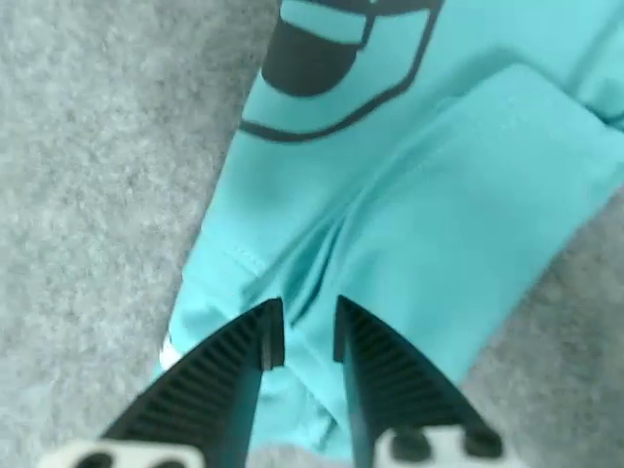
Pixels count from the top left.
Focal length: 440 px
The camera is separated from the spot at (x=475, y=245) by 15.6 centimeters.
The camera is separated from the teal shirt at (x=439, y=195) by 15.4 centimeters.
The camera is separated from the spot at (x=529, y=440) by 18.6 centimeters.
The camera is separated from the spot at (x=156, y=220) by 18.0 centimeters.
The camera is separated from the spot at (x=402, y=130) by 15.6 centimeters.
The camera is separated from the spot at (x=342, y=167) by 15.6 centimeters.
